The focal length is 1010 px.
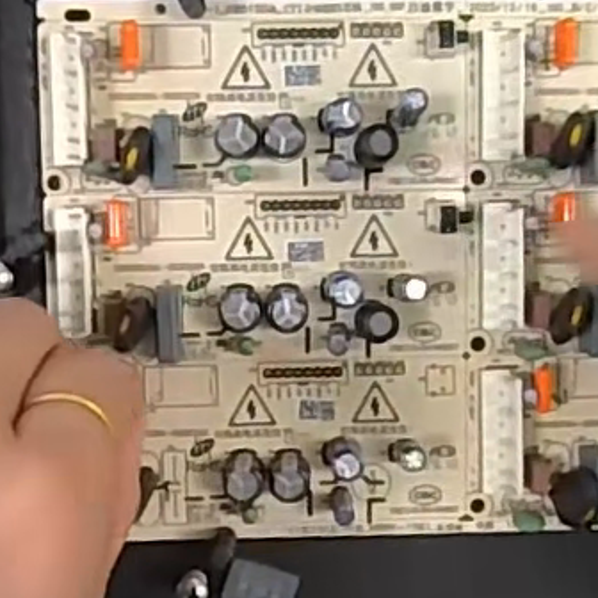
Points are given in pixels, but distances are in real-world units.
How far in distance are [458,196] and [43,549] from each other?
0.454ft

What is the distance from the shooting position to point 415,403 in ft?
0.85

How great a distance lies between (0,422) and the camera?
0.17m

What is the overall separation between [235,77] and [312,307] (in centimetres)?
6.0

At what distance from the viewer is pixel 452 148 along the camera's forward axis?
0.25 meters

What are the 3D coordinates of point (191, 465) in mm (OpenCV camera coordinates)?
(-28, 42, 260)

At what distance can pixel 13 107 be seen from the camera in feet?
0.82

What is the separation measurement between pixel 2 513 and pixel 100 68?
0.13 metres

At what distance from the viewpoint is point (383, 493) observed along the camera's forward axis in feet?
0.86

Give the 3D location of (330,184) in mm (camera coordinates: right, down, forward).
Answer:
(8, -29, 253)

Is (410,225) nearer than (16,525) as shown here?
No

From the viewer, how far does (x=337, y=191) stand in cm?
25.3

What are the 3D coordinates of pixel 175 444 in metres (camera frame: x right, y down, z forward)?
(-0.032, 0.037, 0.259)

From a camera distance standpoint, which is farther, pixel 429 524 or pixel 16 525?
pixel 429 524

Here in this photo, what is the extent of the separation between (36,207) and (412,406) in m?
0.11

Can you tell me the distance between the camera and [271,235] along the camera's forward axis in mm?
254

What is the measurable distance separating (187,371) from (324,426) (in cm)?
3.8

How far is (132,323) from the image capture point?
23.9cm

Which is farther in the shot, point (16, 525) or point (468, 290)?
point (468, 290)

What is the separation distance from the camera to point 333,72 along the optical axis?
25.0cm
